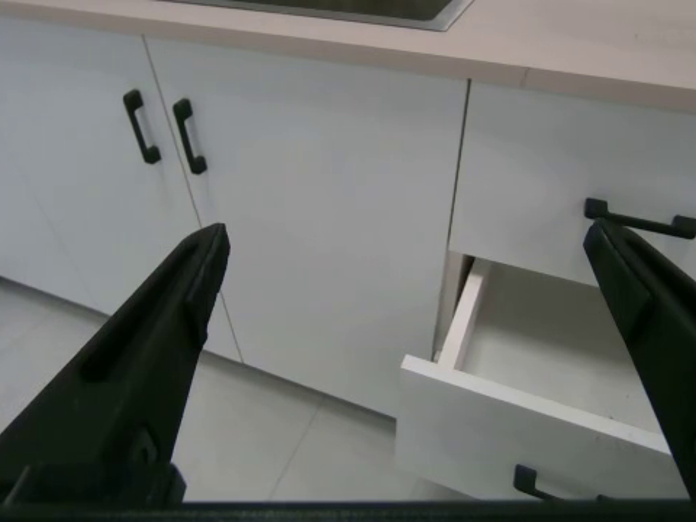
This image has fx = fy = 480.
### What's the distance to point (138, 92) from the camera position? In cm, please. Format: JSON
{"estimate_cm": 63}

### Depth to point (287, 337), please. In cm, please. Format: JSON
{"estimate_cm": 84}

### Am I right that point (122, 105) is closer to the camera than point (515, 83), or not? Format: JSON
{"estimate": false}

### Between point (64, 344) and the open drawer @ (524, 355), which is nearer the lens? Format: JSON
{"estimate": "open drawer @ (524, 355)"}

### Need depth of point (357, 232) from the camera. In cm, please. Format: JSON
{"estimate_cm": 63}

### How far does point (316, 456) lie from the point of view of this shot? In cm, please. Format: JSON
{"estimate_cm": 93}

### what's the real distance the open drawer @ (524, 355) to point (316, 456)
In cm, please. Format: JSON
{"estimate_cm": 47}

